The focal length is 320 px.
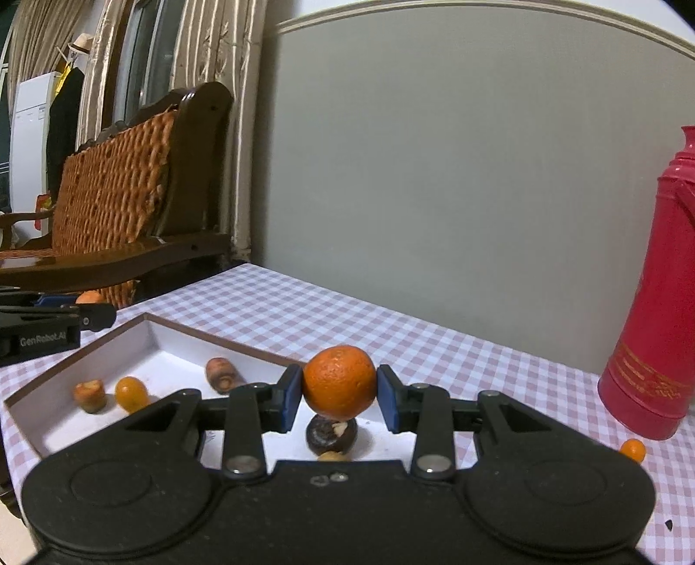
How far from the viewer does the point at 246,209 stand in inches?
26.05

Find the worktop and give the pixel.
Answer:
(435, 343)

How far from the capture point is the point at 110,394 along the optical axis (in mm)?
254

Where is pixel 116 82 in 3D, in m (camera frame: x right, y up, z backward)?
(-1.326, 1.252, -1.255)

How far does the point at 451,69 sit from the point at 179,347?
0.540 metres

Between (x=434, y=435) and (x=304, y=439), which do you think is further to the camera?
(x=304, y=439)

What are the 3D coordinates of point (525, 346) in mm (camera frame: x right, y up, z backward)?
(292, -83, -444)

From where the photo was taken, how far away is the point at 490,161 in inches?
16.05

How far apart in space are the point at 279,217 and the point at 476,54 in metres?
0.497

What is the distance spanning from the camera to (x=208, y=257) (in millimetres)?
639

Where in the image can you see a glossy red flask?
(652,304)

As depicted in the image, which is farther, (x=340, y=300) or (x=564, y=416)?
(x=340, y=300)

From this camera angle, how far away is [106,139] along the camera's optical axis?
87.9 centimetres

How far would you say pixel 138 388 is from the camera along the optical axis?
240 millimetres

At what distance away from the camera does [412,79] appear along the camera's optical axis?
1.412 feet

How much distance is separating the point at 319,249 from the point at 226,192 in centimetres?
24.9

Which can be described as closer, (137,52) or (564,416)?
(564,416)

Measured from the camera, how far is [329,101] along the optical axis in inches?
20.75

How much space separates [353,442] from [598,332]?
40.6 cm
